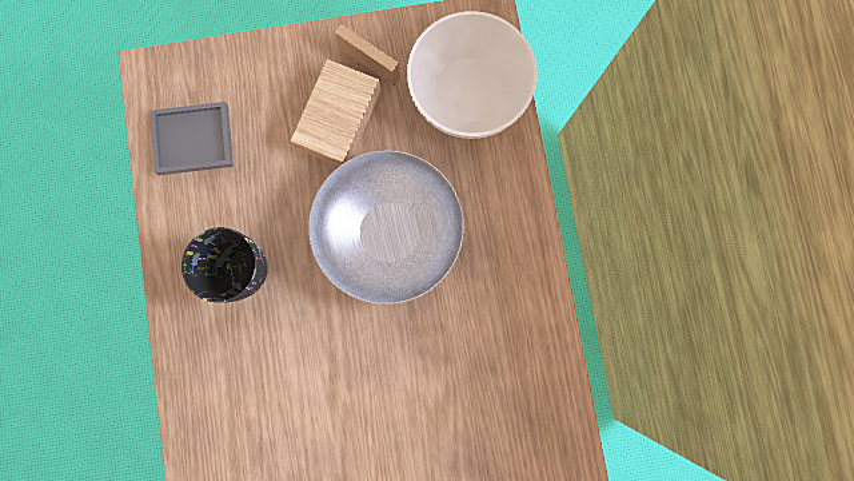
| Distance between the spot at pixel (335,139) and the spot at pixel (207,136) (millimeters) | 193 |
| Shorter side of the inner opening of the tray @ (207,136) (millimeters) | 79 |
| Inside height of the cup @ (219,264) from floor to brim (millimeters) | 110 |
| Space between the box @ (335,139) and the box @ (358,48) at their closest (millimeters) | 16 |
